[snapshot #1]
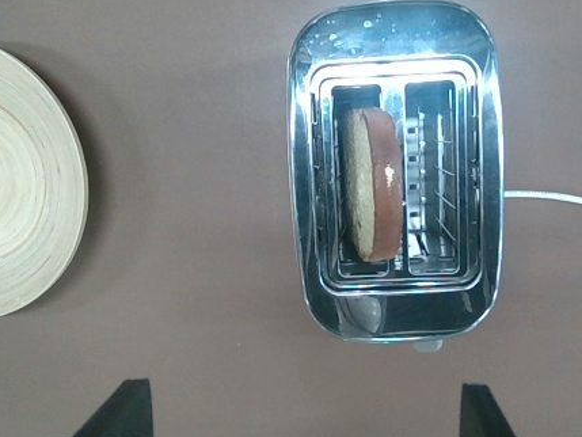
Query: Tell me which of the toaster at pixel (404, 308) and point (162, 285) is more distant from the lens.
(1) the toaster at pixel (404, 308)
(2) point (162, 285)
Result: 2
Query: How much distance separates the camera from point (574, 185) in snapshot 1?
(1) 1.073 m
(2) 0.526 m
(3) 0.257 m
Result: 2
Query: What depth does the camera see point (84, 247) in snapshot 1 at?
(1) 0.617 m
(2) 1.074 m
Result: 1
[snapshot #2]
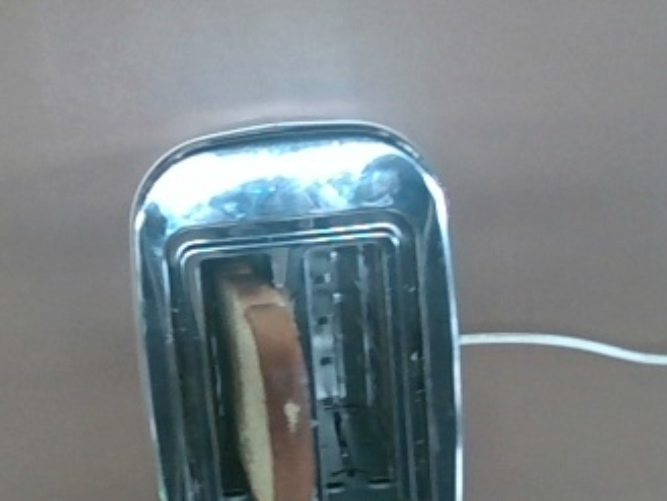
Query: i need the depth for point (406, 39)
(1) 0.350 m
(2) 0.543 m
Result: 2
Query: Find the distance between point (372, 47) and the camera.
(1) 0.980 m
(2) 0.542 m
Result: 2
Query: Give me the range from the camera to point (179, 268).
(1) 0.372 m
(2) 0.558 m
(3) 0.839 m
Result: 1
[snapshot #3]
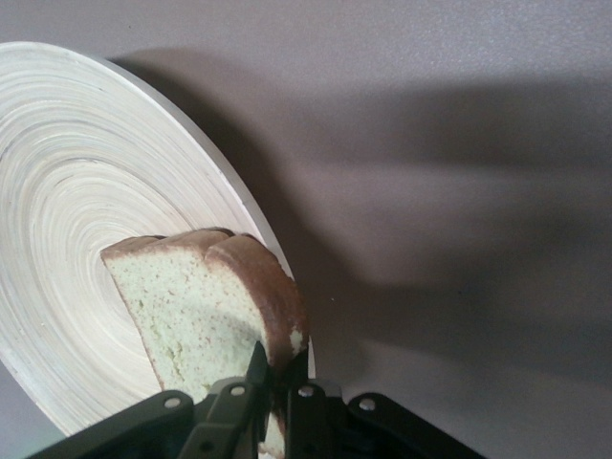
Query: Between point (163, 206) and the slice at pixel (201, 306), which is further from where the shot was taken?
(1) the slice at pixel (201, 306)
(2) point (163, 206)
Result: 2
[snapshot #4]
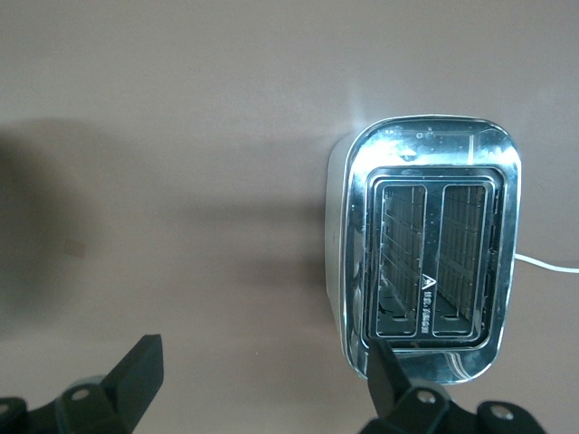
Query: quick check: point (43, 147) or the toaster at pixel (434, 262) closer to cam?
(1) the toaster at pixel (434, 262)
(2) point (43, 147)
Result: 1
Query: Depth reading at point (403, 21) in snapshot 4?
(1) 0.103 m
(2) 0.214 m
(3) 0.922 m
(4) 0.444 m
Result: 4
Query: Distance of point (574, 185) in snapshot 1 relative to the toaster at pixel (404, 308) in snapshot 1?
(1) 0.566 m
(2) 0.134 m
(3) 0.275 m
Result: 3
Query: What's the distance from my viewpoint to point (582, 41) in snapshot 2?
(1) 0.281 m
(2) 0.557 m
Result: 2
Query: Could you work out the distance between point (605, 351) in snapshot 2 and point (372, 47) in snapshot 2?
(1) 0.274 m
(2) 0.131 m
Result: 1
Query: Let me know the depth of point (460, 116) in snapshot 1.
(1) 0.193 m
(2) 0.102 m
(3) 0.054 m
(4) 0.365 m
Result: 4
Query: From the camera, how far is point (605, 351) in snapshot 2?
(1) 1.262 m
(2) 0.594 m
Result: 2
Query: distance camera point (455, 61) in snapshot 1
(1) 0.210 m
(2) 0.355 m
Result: 2
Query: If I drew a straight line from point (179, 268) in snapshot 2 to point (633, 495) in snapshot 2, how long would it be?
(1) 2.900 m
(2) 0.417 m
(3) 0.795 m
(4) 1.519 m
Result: 2
